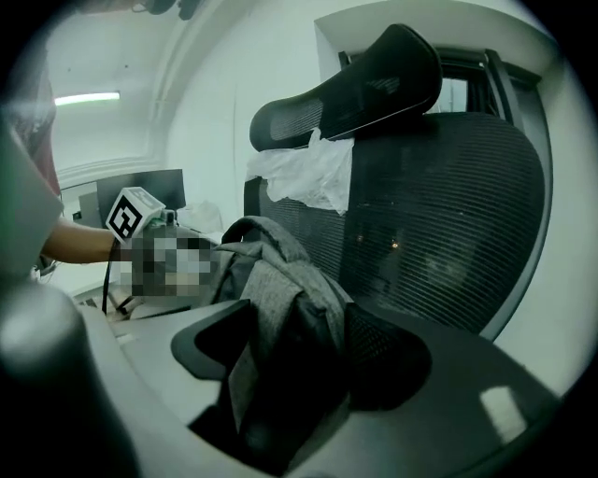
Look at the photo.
Q1. Estimate the distance between the camera and the spot at 247,142. I need it in meters.
A1. 0.595m

Q2. Who's farther from the camera here, the spot at 267,278 or the spot at 302,161?
A2. the spot at 302,161

Q3. Camera-to-spot at 311,227 range? I need it in meters.
A3. 0.207m

Q4. Depth reading at the spot at 265,169? I need it in meters.
A4. 0.274m

Q5. At what distance from the camera does the spot at 365,119 appear? I need it in meters.
A5. 0.135m

Q6. How far into the scene is the spot at 346,222, counting from the camera? I need it in meters.
A6. 0.164m

